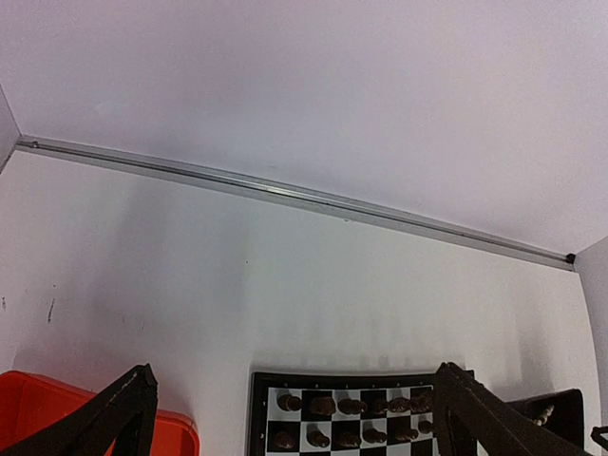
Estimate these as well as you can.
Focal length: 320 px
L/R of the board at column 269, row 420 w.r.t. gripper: left
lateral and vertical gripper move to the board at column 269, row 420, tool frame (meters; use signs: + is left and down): +0.024, +0.190
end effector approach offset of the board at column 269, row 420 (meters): 0.097
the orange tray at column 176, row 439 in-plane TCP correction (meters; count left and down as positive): +0.109, +0.194
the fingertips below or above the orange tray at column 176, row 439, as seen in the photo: above
